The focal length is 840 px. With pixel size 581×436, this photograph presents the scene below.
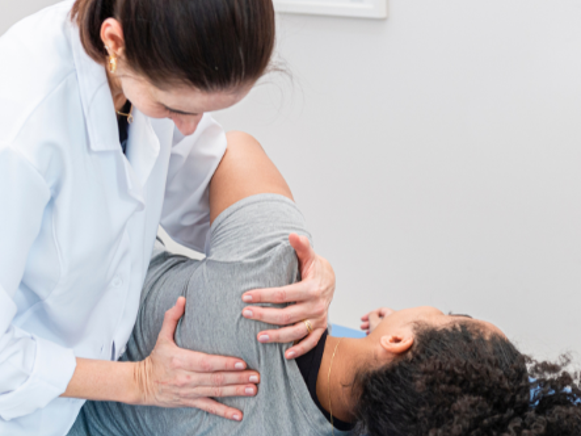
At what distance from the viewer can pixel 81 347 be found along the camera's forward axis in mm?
1193

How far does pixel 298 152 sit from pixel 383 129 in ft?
1.17

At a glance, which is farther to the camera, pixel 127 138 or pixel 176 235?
pixel 176 235

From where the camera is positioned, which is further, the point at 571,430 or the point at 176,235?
the point at 176,235

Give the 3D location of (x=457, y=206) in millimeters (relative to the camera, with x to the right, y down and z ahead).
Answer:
(436, -29, 2192)

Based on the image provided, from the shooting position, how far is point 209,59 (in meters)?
0.89

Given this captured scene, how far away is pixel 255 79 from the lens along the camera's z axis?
0.95m

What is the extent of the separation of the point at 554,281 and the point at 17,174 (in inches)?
56.0

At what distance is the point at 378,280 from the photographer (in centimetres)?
246

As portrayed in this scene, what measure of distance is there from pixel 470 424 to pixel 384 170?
140 cm

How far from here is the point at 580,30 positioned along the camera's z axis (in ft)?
6.12

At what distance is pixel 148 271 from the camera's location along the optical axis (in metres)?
1.40

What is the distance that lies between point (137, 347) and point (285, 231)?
31 cm

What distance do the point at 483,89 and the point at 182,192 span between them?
3.10 ft

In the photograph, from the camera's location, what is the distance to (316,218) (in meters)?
2.60

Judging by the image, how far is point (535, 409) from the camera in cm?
106

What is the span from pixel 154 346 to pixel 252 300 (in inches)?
9.5

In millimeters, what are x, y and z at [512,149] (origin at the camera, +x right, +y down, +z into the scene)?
(542, -168, 2043)

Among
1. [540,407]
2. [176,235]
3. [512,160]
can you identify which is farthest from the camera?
[512,160]

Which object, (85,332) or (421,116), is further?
(421,116)

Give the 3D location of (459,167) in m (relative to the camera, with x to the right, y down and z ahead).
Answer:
(0.44, -0.13, 2.17)

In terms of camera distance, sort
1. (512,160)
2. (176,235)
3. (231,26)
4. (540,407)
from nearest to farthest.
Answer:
(231,26), (540,407), (176,235), (512,160)

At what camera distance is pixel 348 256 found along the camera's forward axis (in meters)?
2.53
